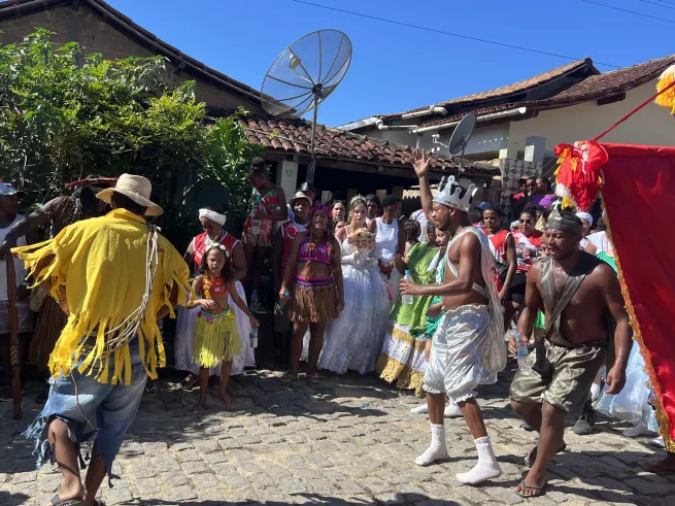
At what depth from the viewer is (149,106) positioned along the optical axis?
7.15 meters

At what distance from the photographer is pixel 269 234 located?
23.2 ft

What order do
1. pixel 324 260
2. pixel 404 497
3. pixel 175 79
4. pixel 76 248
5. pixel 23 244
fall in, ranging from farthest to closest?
1. pixel 175 79
2. pixel 324 260
3. pixel 23 244
4. pixel 404 497
5. pixel 76 248

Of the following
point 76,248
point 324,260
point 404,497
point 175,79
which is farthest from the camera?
point 175,79

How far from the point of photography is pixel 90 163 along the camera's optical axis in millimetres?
6430

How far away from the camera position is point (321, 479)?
4.05 metres

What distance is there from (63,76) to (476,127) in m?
11.6

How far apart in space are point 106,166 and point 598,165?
5.10 m

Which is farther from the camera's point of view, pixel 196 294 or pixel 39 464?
pixel 196 294

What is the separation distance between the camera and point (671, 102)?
3927 mm

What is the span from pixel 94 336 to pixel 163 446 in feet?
5.31

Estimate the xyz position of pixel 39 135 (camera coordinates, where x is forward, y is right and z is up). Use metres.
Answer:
(6.17, -3.08, 1.22)

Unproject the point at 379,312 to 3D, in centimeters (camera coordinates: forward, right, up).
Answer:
(698, 49, -69)

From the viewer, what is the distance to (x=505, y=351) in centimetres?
456

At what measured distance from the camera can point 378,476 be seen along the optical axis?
416 cm

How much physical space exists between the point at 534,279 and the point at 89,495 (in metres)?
3.11

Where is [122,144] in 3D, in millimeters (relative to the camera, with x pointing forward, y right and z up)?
(6423, -2309, 1158)

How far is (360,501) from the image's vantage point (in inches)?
148

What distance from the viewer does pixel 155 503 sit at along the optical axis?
356 cm

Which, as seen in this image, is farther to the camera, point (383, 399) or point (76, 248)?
point (383, 399)

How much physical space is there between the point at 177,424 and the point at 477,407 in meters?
2.51

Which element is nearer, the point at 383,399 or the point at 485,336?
the point at 485,336

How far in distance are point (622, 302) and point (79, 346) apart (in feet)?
10.6
